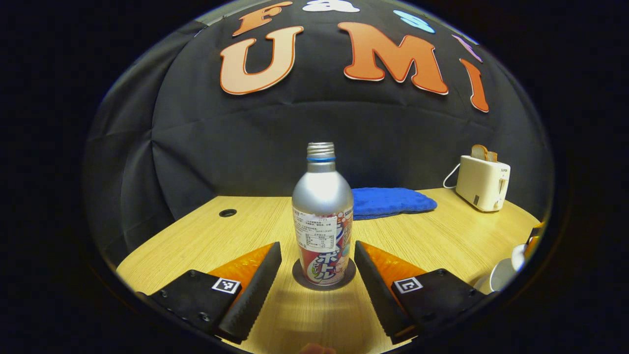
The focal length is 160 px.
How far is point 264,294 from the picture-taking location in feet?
0.26

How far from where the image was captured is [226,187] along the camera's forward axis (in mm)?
468

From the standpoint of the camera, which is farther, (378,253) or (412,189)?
(412,189)

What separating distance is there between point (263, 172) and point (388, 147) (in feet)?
1.23

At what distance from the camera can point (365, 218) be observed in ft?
1.00

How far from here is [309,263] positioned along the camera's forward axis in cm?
13.7

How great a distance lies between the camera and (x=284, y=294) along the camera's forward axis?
138 millimetres

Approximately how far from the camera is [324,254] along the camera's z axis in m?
0.13

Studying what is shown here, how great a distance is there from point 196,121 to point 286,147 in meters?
0.33

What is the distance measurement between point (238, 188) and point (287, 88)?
376mm

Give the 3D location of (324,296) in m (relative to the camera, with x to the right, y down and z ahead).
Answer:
(0.010, 0.153, 0.134)

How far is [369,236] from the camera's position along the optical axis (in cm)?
24.6

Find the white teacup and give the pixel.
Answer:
[502,274]

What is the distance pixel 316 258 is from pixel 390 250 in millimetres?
139

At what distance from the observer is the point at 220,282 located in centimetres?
6.1

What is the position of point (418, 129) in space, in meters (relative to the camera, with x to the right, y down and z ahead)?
(0.312, -0.173, 0.378)

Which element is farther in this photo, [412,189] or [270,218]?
[412,189]

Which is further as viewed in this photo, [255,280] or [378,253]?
[378,253]

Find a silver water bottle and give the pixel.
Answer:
[322, 216]

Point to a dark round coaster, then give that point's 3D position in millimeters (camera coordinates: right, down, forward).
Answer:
(300,280), at (-18, 140, 156)
